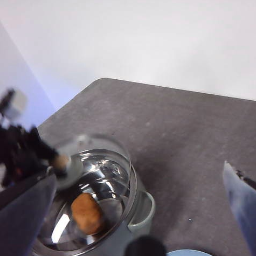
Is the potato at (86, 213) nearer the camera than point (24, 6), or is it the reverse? the potato at (86, 213)
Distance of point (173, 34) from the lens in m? 0.735 metres
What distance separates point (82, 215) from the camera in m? 0.473 metres
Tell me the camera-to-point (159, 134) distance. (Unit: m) 0.729 metres
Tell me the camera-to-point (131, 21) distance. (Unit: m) 0.799 metres
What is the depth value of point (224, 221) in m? 0.486 metres
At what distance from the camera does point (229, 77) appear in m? 0.717 metres
